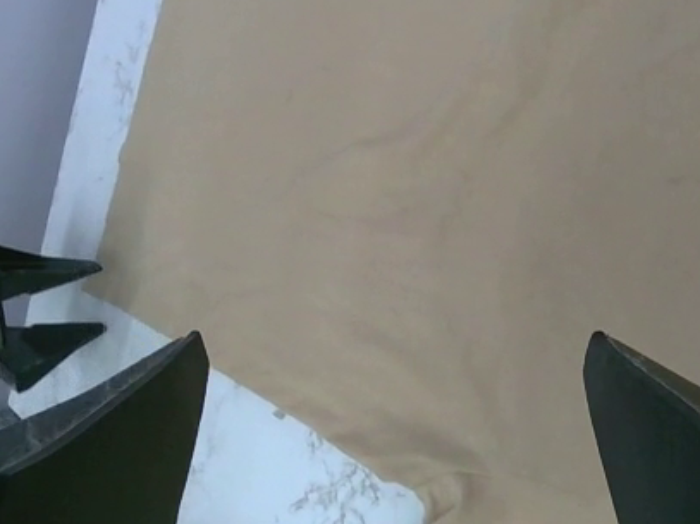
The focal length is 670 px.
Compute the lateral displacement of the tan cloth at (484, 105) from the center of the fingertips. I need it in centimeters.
4.4 centimeters right

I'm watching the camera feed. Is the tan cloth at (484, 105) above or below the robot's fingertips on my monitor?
Above

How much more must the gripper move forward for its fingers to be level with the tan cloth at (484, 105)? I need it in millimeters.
Around 197 millimeters

